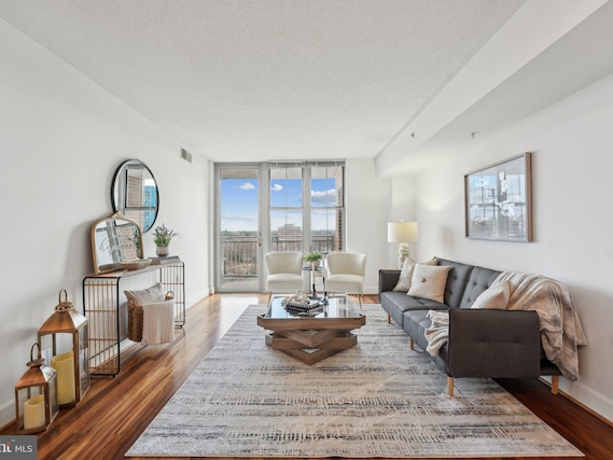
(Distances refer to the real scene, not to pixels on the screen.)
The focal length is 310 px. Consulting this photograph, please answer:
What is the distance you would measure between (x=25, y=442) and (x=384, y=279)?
3.59 m

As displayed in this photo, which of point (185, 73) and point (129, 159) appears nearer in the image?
point (185, 73)

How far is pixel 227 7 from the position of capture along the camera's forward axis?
185 centimetres

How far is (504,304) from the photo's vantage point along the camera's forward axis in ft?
7.47

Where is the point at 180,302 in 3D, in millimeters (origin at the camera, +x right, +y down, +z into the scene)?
(-1766, 1011, 4285)

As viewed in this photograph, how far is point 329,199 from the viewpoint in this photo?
6179mm

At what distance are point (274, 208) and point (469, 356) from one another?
15.2 feet

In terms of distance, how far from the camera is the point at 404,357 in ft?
9.57

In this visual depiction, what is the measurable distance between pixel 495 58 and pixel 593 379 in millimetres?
2284

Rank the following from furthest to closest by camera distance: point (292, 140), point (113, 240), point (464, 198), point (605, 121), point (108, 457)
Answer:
point (292, 140)
point (464, 198)
point (113, 240)
point (605, 121)
point (108, 457)

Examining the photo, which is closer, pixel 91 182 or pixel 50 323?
pixel 50 323

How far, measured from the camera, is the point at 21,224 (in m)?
2.10

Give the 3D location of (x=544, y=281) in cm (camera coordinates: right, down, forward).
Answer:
(174, 38, 224)

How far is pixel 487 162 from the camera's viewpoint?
3.30 m

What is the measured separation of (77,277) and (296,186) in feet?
13.7

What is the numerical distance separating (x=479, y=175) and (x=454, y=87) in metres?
1.13

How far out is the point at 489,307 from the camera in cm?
227

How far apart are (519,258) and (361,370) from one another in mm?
1748

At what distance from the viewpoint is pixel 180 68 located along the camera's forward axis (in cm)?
256

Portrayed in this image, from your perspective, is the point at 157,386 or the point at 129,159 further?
the point at 129,159

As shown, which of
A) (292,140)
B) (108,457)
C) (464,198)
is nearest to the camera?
(108,457)

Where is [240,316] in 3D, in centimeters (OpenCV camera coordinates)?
(-94, 124, 439)

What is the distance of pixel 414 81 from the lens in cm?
278
